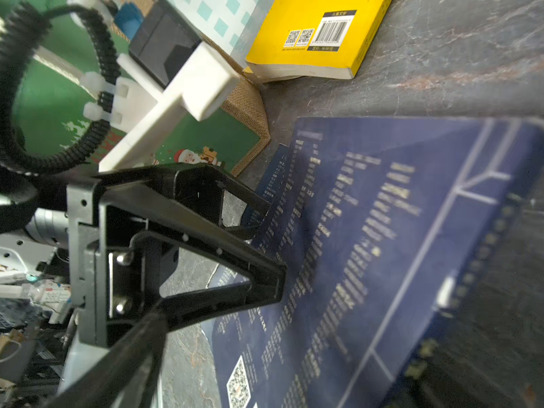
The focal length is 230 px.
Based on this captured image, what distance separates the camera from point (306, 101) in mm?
248

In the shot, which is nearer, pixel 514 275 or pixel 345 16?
pixel 514 275

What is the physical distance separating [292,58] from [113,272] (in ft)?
0.759

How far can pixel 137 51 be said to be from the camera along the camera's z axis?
11.1cm

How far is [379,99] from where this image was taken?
0.583 ft

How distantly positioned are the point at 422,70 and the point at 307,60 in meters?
0.103

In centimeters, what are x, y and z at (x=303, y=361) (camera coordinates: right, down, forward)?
(1.4, 6.7, 10.7)

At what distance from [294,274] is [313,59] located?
0.188m

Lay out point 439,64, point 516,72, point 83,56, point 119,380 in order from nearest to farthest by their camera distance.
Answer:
1. point 119,380
2. point 516,72
3. point 439,64
4. point 83,56

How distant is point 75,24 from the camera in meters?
0.177

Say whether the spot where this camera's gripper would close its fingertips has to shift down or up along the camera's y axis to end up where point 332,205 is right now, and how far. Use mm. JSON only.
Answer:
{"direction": "up", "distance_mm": 47}

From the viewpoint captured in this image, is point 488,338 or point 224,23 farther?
point 224,23

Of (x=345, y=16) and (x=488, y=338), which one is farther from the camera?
(x=345, y=16)

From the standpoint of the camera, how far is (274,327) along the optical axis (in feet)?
0.448

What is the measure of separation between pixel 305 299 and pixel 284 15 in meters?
0.282

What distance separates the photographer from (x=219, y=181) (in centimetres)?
19.1

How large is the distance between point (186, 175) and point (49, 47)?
0.163 m

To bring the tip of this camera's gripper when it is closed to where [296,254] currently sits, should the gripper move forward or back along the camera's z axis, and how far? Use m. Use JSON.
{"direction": "forward", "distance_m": 0.041}

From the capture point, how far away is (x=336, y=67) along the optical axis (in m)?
0.201

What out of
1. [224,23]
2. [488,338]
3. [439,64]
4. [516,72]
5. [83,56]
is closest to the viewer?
[488,338]

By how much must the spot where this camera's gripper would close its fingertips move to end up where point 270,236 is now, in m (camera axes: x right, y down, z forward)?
(0.000, -0.025, 0.082)

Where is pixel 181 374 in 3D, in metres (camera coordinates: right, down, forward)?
(-0.097, 0.169, 0.245)

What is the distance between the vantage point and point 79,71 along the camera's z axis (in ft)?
0.618

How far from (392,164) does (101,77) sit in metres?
0.151

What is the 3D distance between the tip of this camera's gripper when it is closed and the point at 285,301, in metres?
0.039

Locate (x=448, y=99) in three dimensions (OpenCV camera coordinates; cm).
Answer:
(10.7, -5.9, 14.0)

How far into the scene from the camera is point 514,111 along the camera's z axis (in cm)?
11.6
